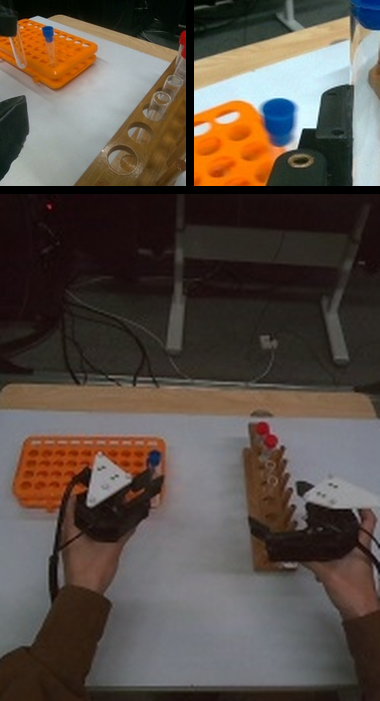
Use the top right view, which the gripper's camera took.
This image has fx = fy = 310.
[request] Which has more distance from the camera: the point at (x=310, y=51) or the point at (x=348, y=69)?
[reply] I think the point at (x=310, y=51).
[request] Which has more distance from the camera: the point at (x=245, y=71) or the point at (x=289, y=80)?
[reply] I think the point at (x=245, y=71).
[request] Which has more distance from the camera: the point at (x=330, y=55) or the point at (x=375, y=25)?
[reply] I think the point at (x=330, y=55).
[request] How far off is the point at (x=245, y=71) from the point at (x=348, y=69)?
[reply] It's about 13.8 cm.
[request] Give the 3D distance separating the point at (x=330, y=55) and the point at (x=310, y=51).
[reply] roughly 5.8 cm
